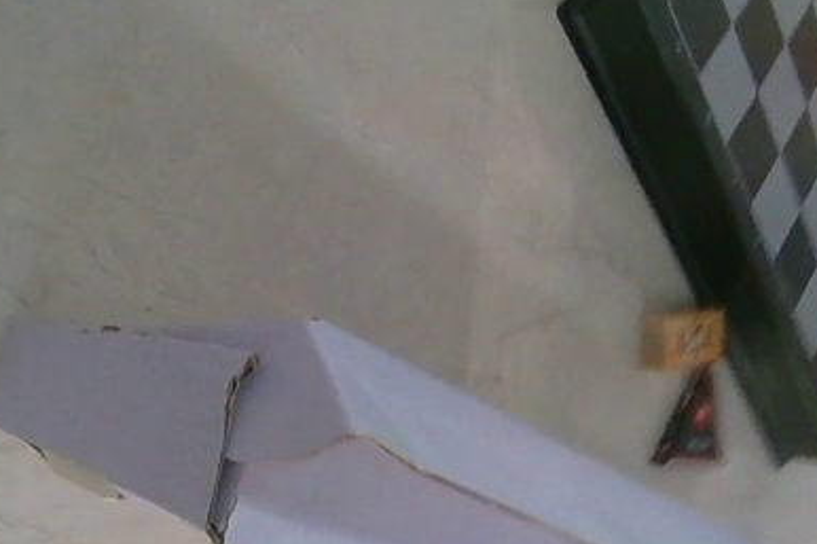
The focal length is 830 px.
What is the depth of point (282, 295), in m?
0.298
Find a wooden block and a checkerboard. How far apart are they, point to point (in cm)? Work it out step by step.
Wooden block: at (686, 339), depth ≈ 44.0 cm
Checkerboard: at (760, 11), depth ≈ 41.1 cm
Offset across the image ≈ 16.6 cm
Depth offset = 44.0 - 41.1 = 2.9 cm
Total distance = √(offset across the image² + depth offset²) = √(16.6² + 2.9²) = 16.9 cm
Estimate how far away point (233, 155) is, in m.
0.281
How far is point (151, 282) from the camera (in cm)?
26.6
